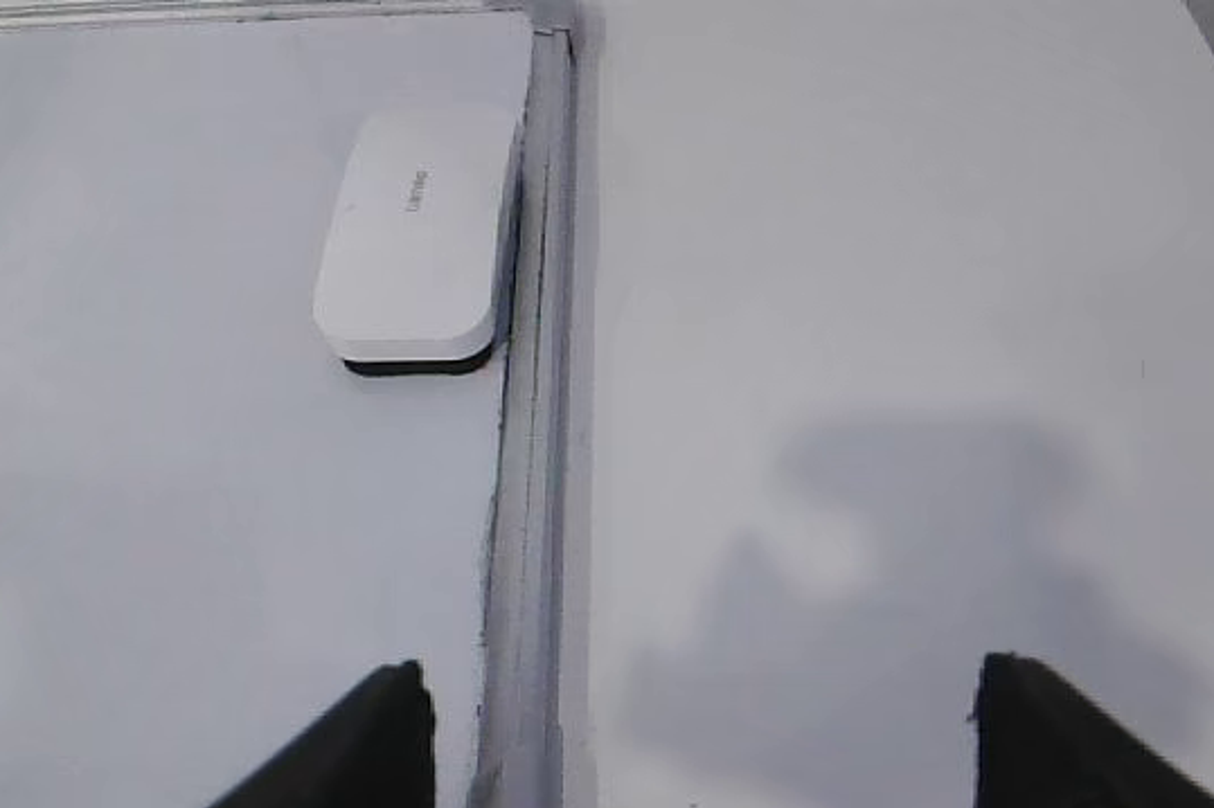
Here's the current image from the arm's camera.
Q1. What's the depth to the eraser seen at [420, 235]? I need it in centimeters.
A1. About 40 centimeters.

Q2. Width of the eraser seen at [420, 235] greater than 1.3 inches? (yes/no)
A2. Yes.

